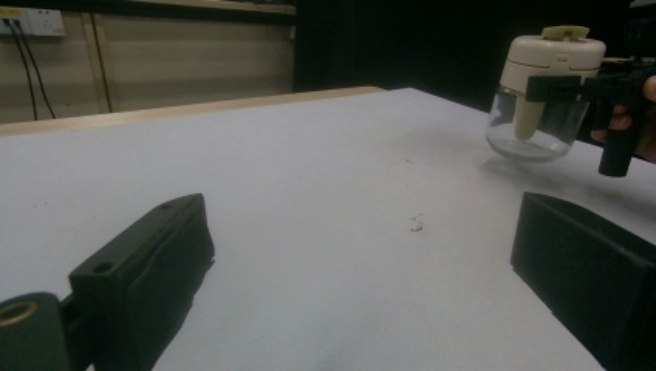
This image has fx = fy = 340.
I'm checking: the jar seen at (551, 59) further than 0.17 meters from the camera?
Yep
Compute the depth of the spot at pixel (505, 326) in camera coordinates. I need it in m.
0.196 meters
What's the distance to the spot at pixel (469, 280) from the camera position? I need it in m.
0.227 meters
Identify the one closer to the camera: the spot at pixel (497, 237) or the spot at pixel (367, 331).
The spot at pixel (367, 331)
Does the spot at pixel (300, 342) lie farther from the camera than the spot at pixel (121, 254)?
Yep
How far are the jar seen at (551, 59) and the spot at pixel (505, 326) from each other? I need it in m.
0.249 meters
